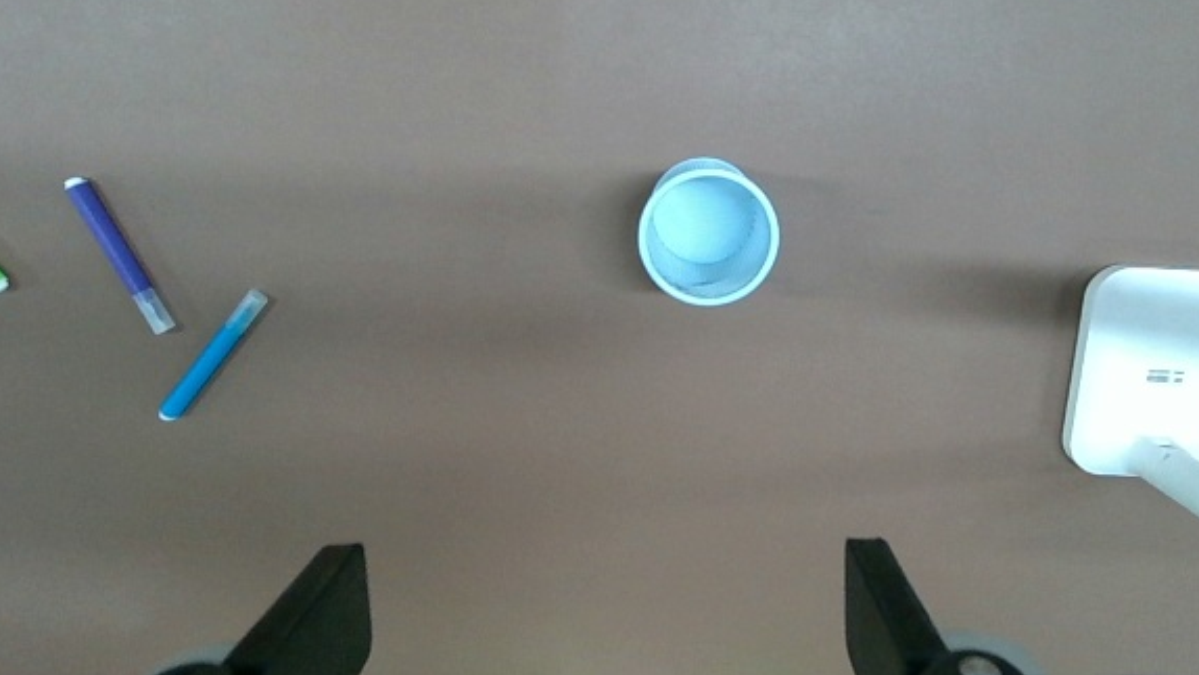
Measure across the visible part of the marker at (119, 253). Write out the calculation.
Real span ≈ 13.1 cm
Edge pixels: (73, 178), (167, 329)
Span in the image = √((167 - 73)² + (329 - 178)²) = 178 px
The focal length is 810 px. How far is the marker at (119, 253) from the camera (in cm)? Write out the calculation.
Depth = focal length · real span / span in the image = 810 · 13.1 / 178 = 59.6 cm
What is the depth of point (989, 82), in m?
0.587
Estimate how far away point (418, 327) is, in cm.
63.4
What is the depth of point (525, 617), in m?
0.688
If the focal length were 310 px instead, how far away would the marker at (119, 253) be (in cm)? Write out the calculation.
Depth = focal length · real span / span in the image = 310 · 13.1 / 178 = 22.8 cm
